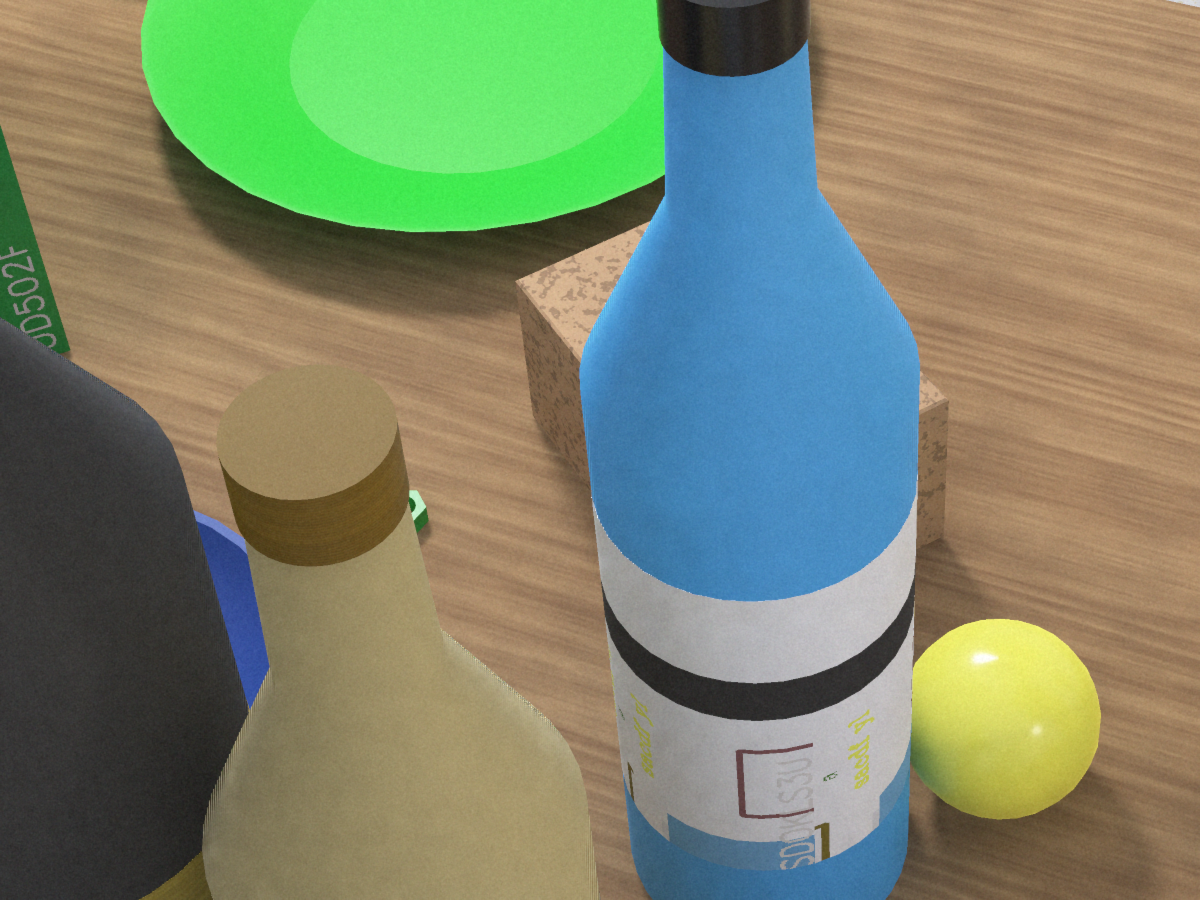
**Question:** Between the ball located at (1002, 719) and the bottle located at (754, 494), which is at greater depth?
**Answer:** My answer is the ball.

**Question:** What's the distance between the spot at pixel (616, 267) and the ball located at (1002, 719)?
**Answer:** roughly 189 millimetres

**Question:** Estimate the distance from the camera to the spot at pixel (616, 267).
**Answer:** Estimated at 812 millimetres.

